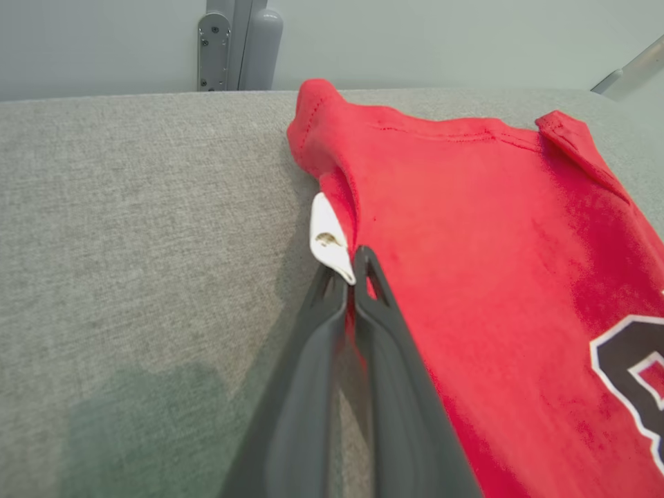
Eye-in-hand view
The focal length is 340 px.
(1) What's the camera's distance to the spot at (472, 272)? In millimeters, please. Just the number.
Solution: 171
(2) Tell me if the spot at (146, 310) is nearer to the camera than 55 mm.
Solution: no
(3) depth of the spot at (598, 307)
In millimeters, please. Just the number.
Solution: 186
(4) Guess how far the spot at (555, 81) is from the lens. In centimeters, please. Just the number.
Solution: 72.2
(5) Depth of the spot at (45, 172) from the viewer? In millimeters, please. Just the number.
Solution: 122
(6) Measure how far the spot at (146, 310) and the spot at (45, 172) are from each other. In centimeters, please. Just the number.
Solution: 6.7
